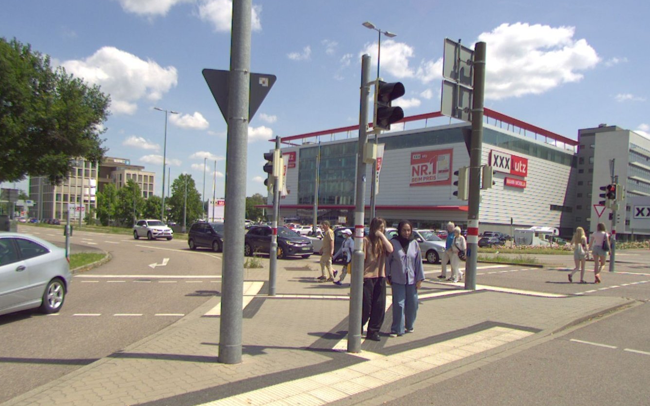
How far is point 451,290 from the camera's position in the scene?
12.0m

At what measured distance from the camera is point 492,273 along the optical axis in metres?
16.2

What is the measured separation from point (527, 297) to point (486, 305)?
2043 mm

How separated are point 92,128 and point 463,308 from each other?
1053 inches

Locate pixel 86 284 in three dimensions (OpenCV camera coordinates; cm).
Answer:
(-612, 198, 1180)

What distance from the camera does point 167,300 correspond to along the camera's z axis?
946 centimetres

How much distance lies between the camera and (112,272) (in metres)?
14.7

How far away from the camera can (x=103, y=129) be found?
1128 inches

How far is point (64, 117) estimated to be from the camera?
2378 cm

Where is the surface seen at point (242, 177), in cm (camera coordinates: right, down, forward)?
(-91, -27, 522)

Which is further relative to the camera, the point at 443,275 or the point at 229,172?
the point at 443,275

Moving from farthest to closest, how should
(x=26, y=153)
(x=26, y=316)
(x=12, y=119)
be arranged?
(x=26, y=153)
(x=12, y=119)
(x=26, y=316)

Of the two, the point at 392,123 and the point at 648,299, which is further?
the point at 648,299

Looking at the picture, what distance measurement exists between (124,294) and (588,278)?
13247 mm

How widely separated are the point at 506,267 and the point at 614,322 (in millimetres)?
10582

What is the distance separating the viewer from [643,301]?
10518 mm

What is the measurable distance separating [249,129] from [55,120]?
21.7 meters

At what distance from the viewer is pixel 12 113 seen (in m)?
22.5

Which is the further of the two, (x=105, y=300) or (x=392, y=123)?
(x=105, y=300)

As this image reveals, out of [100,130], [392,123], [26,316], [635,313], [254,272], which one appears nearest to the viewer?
[392,123]

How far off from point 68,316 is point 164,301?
2.03 metres

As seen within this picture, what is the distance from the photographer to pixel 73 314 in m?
7.72

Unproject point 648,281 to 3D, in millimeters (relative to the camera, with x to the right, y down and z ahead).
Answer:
(9407, 2220, 14729)
